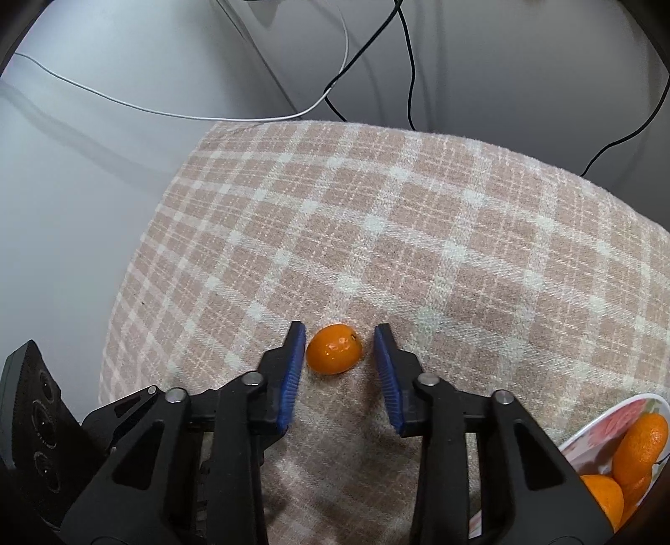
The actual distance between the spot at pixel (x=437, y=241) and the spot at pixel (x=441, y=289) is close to 2.6 centimeters.
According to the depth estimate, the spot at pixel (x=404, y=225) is 13.7 centimeters from the camera.
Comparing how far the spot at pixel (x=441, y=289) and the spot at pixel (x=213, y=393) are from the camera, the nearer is the spot at pixel (x=213, y=393).
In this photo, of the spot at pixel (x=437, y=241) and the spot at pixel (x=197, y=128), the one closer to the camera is the spot at pixel (x=437, y=241).
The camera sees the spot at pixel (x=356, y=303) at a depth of 13.2 centimeters.
